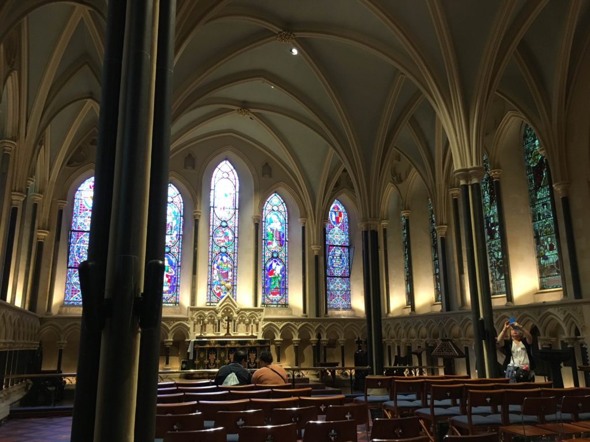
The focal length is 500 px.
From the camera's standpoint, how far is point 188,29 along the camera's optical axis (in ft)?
36.6

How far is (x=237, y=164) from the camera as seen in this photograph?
22078mm

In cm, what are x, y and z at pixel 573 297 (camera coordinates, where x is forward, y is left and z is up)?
(1316, -734, -203)

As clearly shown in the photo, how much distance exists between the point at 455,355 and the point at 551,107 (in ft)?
24.7

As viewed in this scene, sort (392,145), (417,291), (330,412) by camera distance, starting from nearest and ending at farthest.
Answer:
(330,412)
(392,145)
(417,291)

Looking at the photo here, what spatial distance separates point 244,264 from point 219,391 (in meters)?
14.1

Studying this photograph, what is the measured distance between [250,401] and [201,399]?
43.1 inches

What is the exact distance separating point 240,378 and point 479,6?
10.0 metres

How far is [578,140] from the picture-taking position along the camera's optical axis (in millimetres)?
13891

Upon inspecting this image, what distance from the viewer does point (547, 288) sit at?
14.8m

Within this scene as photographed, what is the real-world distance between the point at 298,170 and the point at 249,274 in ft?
16.4

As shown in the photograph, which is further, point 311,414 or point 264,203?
point 264,203

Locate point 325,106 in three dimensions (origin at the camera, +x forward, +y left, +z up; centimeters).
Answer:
(1733, -105, 399)

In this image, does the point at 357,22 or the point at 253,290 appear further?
the point at 253,290

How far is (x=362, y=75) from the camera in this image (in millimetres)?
15773

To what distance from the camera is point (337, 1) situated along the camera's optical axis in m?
13.2

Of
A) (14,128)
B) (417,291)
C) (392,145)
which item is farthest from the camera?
(417,291)

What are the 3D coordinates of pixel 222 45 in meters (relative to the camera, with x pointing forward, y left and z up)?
(14.80, 2.14, 5.22)

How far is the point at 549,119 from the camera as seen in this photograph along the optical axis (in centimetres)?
1423

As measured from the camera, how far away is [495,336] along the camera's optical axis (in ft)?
37.0

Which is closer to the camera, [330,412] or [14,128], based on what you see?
[330,412]

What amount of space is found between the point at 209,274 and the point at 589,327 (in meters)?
13.4

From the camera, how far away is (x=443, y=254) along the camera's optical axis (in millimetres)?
18672
